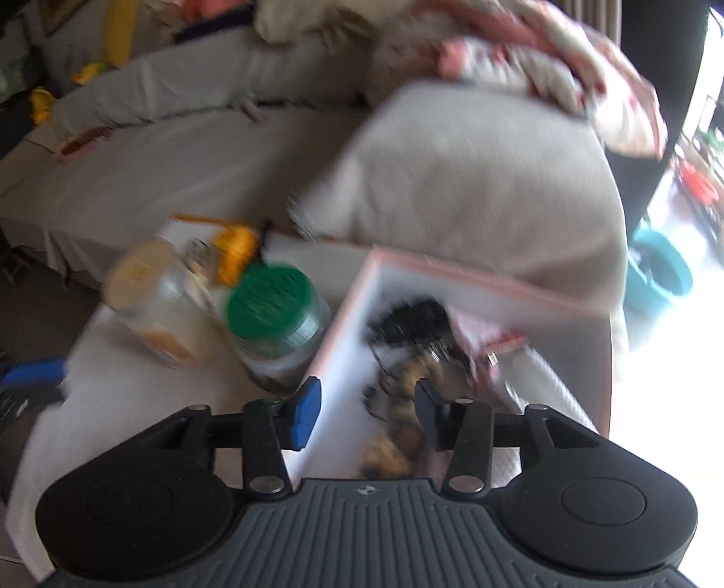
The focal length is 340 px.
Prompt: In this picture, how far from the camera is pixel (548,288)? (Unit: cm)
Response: Roughly 29.2 centimetres from the viewpoint.

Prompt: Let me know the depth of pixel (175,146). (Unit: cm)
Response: Somewhere near 72.6 centimetres.

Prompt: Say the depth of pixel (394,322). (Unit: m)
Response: Estimated at 0.264 metres.

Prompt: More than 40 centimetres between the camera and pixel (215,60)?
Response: Yes

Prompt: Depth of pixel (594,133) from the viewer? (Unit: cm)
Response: That's 26.9 centimetres.

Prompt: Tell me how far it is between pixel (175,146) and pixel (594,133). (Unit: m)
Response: 0.919 metres

